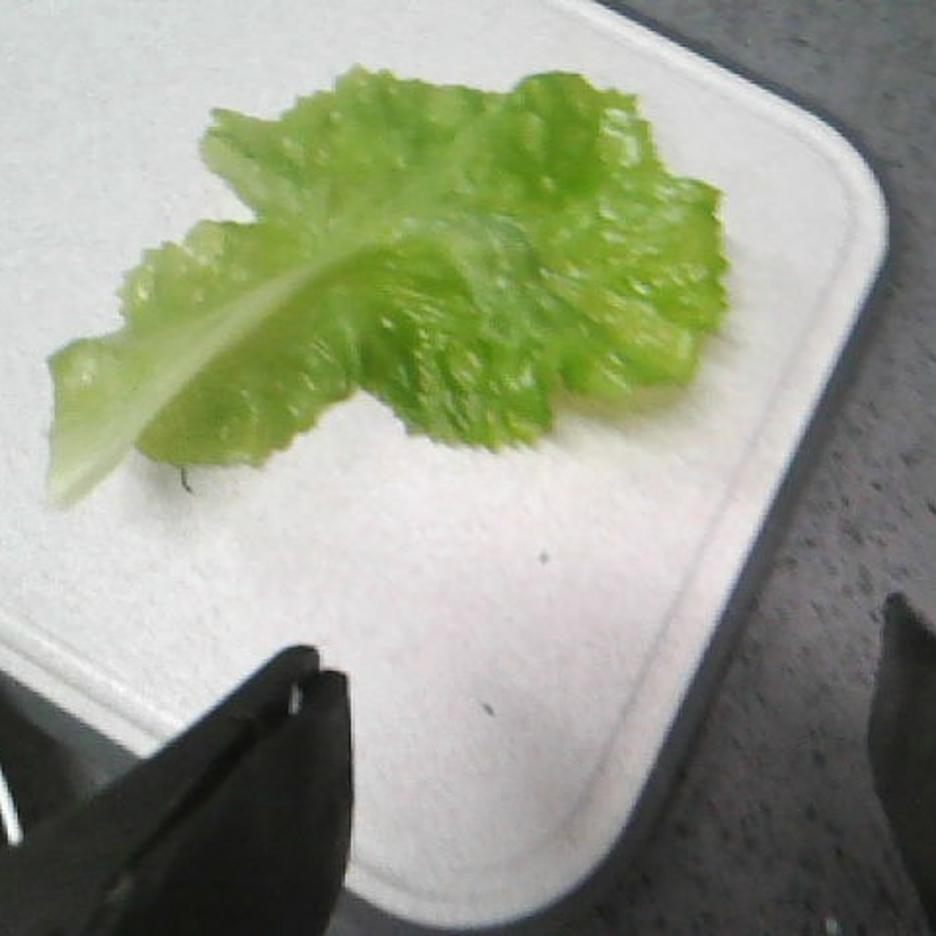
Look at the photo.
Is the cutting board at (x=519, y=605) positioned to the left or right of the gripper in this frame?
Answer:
left
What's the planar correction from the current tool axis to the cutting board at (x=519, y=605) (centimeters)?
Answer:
left by 1.9 cm, then down by 3.9 cm
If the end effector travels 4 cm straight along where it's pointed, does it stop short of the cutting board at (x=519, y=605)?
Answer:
yes
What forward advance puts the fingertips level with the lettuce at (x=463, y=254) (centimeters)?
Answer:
about 12.4 cm
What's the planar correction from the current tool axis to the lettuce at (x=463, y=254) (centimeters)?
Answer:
left by 3.3 cm, then up by 3.4 cm
